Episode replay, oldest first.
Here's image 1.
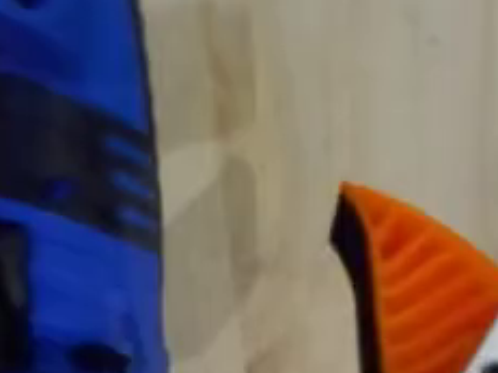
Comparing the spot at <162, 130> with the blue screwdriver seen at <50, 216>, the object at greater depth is the spot at <162, 130>.
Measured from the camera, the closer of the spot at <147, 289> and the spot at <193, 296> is the spot at <147, 289>.
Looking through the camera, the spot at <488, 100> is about 36 cm away.
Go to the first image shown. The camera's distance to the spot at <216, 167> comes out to 26 cm.
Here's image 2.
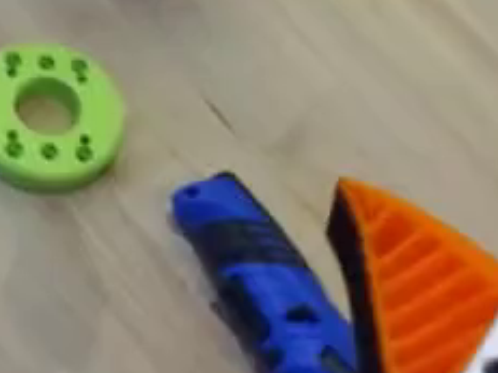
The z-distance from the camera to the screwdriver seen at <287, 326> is 41 cm.
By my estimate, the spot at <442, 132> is 56 cm from the camera.
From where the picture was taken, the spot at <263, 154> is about 50 cm away.
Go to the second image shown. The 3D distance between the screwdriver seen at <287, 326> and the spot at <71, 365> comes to 11 cm.
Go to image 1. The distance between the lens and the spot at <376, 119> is 31 cm.
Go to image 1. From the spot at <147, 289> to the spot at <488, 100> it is 22 cm.
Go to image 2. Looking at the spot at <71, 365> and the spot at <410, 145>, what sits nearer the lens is the spot at <71, 365>.
